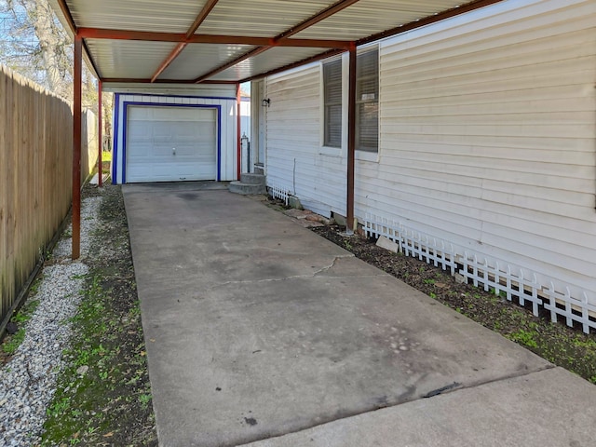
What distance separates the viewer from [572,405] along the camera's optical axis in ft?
8.79

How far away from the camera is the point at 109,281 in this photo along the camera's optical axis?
4852 millimetres

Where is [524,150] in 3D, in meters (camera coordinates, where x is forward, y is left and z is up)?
(4.23, -2.05, 0.66)

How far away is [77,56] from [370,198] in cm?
421

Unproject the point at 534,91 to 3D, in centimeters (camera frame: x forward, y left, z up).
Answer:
(409, -206, 115)

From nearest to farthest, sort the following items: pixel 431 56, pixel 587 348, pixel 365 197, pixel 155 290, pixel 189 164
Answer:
pixel 587 348 < pixel 155 290 < pixel 431 56 < pixel 365 197 < pixel 189 164

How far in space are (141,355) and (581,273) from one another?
11.3ft

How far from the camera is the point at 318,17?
5.15 meters

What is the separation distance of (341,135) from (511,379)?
5.39 metres

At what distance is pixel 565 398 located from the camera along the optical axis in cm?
276

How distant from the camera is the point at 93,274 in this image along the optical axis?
16.7ft

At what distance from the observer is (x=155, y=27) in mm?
5629

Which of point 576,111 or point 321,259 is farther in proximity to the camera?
point 321,259

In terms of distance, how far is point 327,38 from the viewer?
636 cm

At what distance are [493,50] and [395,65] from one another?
1.72m

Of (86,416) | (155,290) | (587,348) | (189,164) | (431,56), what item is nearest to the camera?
(86,416)

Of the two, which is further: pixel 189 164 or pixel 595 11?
pixel 189 164

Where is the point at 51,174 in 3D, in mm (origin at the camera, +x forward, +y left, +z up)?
(5863, 3078, 611)

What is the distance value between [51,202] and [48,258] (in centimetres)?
77

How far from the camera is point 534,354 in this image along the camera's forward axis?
3.32 metres

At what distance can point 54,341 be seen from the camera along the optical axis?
11.4 feet

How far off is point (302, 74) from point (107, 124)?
17.2 metres

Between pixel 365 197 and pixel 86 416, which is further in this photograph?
pixel 365 197
